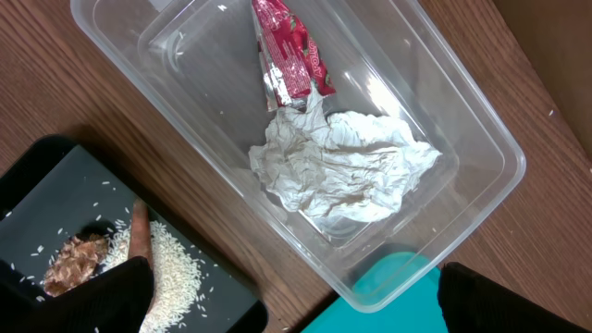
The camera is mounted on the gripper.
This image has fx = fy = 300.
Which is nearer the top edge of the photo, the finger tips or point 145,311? The finger tips
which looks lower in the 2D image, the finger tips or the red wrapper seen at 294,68 The finger tips
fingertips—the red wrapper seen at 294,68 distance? About 22 centimeters
